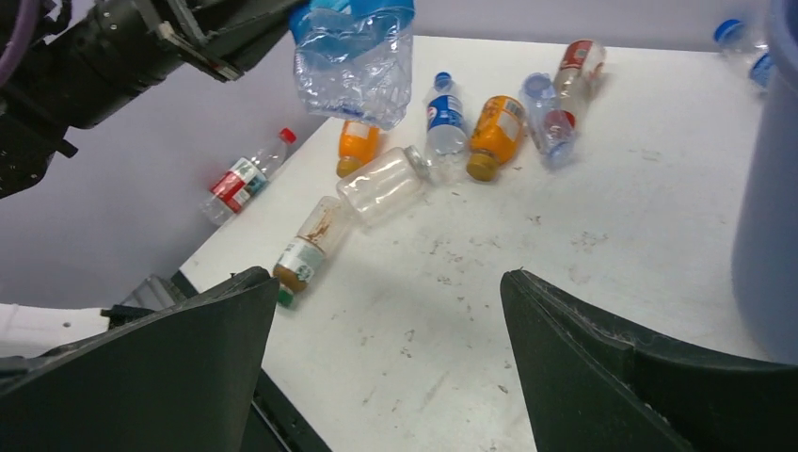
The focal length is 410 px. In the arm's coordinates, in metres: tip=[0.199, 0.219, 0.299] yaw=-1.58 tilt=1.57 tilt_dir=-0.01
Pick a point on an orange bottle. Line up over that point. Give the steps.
Orange bottle: at (497, 136)
Spot straight below the gripper: (526, 447)
Error right in the picture: about 0.044 m (measured parallel to the ground, though from here the point appears left of the landing spot)
Error up in the picture: about 0.366 m
Picture right, in the arm's axes = (cos(yaw), sin(yaw)) = (cos(-1.58), sin(-1.58)) = (-0.009, -1.000)
Picture up, in the arm's axes = (-sin(yaw), cos(yaw)) = (1.000, -0.009)
Move = error right * picture right + error up * picture up = 0.044 * (-0.009, -1.000) + 0.366 * (1.000, -0.009) = (0.366, -0.047) m
Goal = tip + move = (0.199, 0.219) + (0.366, -0.047) = (0.565, 0.172) m
Distance to move = sqrt(0.366^2 + (-0.047)^2) = 0.369 m
Lined up already (within 0.02 m)? 0.369 >= 0.02, so no
